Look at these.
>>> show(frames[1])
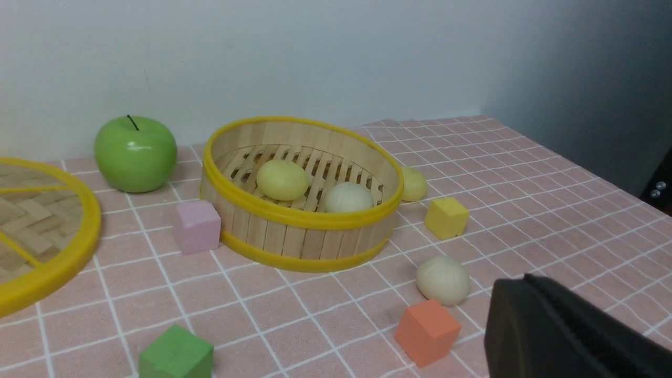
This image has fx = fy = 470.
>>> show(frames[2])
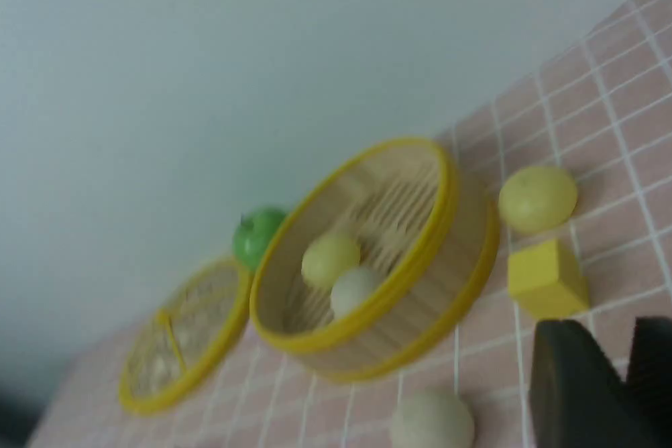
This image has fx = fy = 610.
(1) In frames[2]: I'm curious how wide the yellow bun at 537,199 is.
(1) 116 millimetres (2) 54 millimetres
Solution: 2
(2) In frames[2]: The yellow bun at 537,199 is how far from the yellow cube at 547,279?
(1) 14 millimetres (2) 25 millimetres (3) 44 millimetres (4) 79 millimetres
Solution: 4
